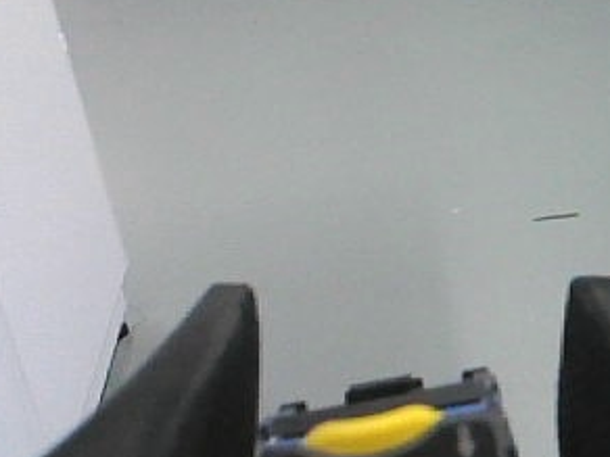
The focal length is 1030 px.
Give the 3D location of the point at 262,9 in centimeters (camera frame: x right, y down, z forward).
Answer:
(-14.0, -69.5, 325.2)

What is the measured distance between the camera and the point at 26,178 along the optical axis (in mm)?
1502

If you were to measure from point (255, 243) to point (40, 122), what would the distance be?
0.634 meters

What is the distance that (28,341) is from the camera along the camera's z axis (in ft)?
4.826

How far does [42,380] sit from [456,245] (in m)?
0.808

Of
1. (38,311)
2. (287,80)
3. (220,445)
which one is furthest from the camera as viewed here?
(287,80)

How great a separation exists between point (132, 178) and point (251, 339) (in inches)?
93.19

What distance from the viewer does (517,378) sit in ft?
5.368

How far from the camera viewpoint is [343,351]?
1780 mm

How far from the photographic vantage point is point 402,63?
2.708m

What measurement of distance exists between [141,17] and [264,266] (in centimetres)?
162.4

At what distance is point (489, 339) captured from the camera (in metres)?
1.726

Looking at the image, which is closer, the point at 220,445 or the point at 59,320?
the point at 220,445

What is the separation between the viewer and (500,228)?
1984mm

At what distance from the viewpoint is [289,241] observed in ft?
6.874

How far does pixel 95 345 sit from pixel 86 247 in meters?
0.157

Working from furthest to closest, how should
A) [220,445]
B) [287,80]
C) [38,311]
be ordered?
[287,80]
[38,311]
[220,445]

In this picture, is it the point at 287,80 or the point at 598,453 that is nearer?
the point at 598,453

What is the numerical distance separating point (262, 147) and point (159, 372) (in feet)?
7.755

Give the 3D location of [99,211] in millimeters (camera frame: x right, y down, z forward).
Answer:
(-351, -32, 1840)

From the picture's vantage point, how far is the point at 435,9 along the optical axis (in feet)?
9.823

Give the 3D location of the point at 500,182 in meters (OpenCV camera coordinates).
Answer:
(0.404, -0.092, 2.124)
